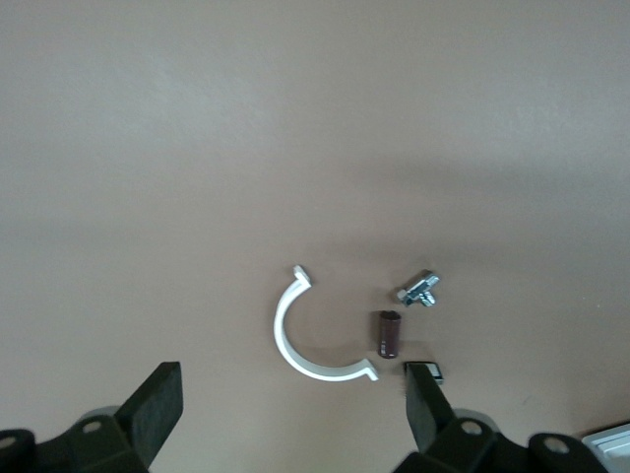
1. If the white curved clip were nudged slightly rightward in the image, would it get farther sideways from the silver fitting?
no
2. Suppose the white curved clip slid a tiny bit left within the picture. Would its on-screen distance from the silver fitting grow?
yes
